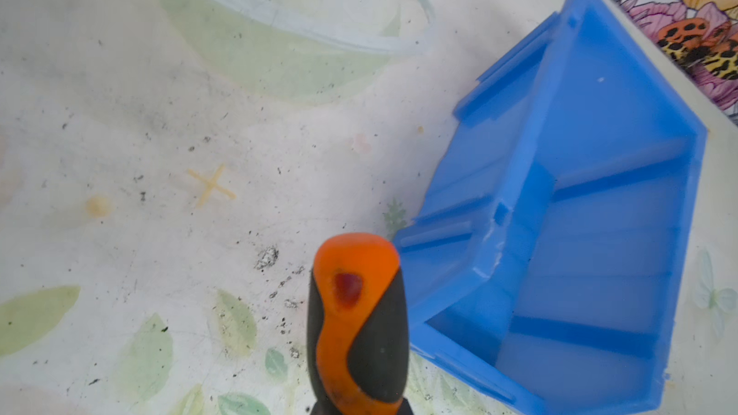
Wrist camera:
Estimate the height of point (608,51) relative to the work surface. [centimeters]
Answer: 10.4 centimetres
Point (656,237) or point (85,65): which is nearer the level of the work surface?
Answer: Point (85,65)
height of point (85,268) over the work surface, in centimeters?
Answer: 0.0 centimetres
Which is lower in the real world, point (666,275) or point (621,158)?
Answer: Point (621,158)
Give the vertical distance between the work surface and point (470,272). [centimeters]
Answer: 11.0 centimetres
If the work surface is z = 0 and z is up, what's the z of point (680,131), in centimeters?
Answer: 10.6 centimetres
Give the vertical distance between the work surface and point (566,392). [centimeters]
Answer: 6.9 centimetres
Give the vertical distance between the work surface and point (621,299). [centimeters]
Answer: 8.9 centimetres
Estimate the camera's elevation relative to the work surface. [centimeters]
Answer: 22.8 centimetres
